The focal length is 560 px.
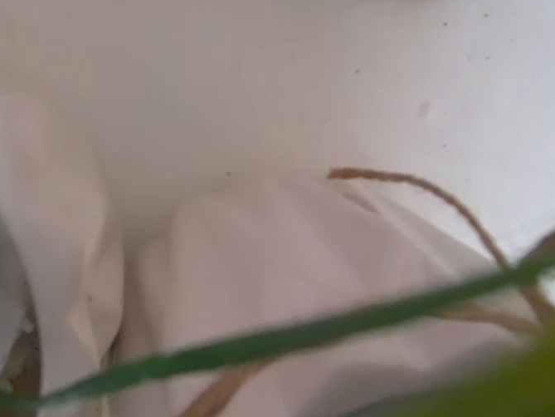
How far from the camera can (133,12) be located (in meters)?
0.15

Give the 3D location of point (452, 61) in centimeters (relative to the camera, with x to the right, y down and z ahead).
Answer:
(4.5, -3.7, 17.3)

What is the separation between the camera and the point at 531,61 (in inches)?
7.05

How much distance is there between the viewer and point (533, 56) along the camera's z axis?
0.588ft

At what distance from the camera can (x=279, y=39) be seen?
0.16 meters

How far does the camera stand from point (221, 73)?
6.09 inches

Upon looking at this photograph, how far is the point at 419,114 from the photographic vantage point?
0.565 feet

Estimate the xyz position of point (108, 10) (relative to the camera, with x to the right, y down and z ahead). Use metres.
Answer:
(-0.045, -0.049, 0.144)

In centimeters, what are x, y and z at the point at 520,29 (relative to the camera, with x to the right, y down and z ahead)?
(6.3, -4.5, 17.7)

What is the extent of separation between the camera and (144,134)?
5.93 inches

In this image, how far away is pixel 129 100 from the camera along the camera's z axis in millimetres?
148

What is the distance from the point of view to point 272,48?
0.16 meters
